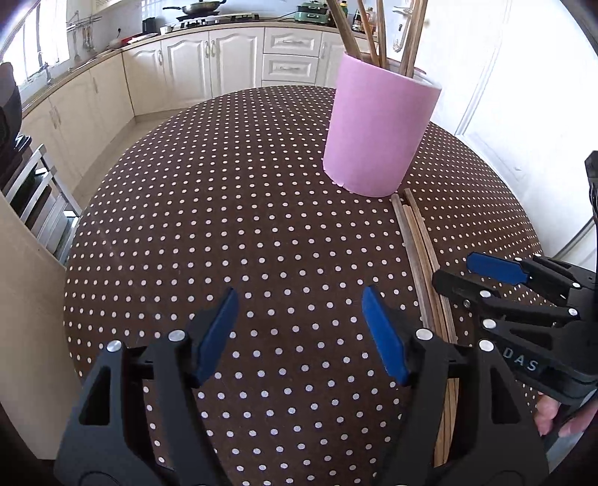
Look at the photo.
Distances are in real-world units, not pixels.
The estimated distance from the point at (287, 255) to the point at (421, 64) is 652 millimetres.
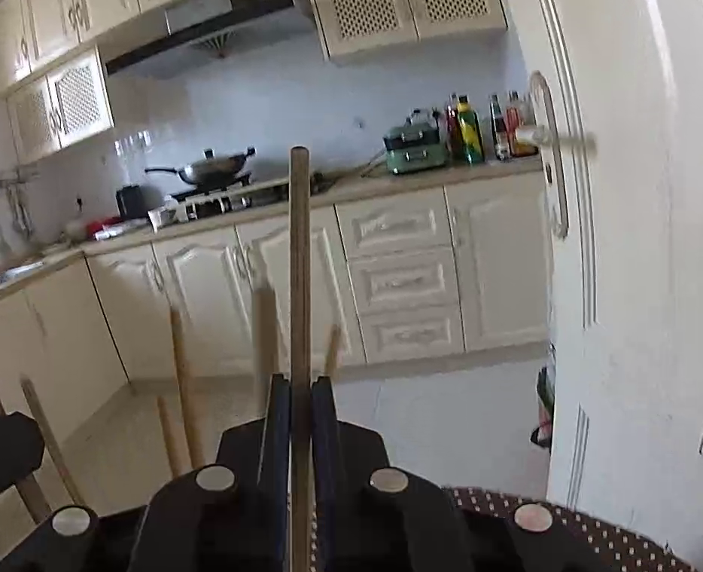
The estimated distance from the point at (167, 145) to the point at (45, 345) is 1034 millimetres.
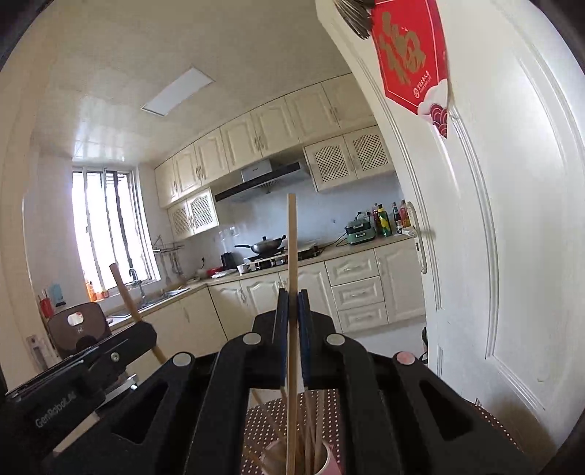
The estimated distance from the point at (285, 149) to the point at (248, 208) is 721 millimetres.
